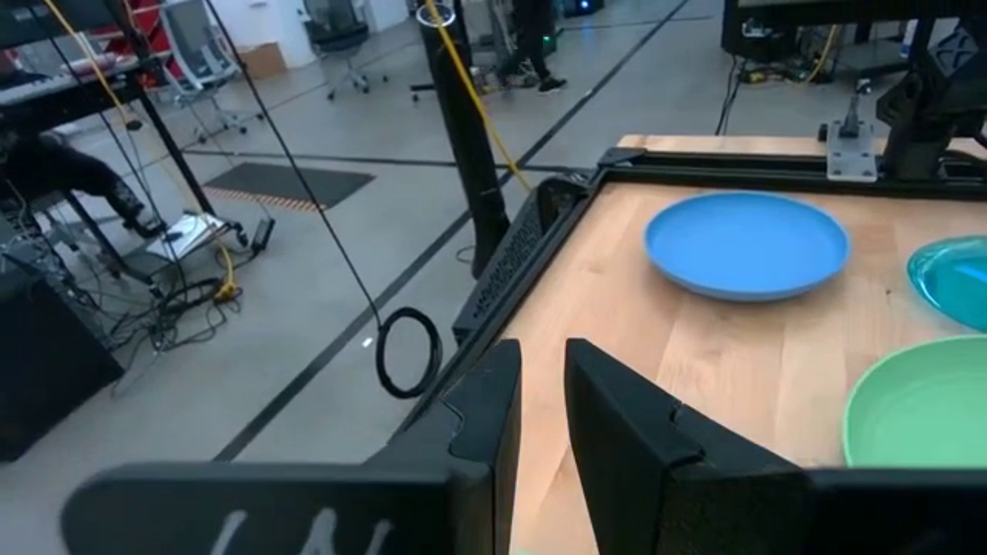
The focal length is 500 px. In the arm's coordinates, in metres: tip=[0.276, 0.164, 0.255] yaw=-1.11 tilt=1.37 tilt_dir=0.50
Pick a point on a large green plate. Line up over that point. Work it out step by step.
Large green plate: pixel (916, 407)
Where the gripper would land: below the picture
Gap right in the picture ≈ 0.257 m
Gap up in the picture ≈ 0.178 m
Picture right, in the arm's axes = (cos(yaw), sin(yaw)) = (cos(-1.11), sin(-1.11)) = (0.445, -0.896)
Picture up, in the arm's axes = (-sin(yaw), cos(yaw)) = (0.896, 0.445)
Move = gap right × picture right + gap up × picture up = 0.257 × (0.445, -0.896) + 0.178 × (0.896, 0.445) = (0.274, -0.151) m
New position = tip + move = (0.276, 0.164) + (0.274, -0.151) = (0.550, 0.013) m
Distance to move = √(0.274² + (-0.151)²) = 0.313 m
Lined up already (within 0.02 m)? 0.313 ≥ 0.02, so no
